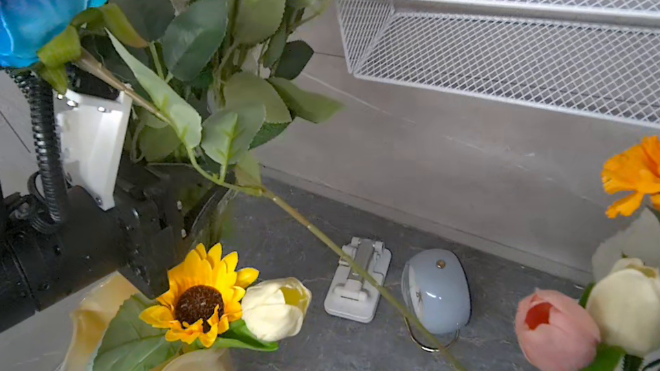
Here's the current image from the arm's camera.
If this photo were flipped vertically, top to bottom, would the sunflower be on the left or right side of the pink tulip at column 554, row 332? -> left
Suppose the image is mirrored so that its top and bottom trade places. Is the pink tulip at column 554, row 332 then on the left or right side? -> right
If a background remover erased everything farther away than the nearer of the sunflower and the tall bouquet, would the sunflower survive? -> no
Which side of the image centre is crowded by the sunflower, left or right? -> left
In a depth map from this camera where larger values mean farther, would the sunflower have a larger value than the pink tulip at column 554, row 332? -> yes
